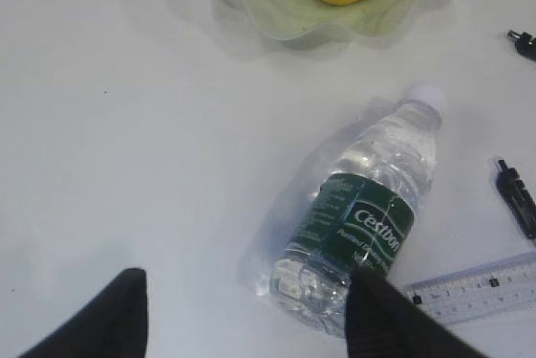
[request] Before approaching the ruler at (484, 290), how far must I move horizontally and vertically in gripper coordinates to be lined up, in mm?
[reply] The alignment correction needed for the ruler at (484, 290) in the end effector's frame is 157 mm right and 107 mm down.
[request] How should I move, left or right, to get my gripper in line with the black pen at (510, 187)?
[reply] Right, as far as I can tell.
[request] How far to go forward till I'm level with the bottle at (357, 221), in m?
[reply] About 0.143 m, forward only.
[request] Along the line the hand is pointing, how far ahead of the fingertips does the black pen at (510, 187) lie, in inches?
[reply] Around 8.1 in to go.
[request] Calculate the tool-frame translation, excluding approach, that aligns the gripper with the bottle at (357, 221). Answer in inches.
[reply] Move the gripper 2.6 in right and 1.9 in down.
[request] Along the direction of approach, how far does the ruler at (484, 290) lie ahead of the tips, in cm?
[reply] I'd say 16.1 cm.
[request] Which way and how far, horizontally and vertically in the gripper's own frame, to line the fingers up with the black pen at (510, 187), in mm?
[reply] It's 186 mm right and 53 mm down.
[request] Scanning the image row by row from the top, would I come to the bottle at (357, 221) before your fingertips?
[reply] Yes.
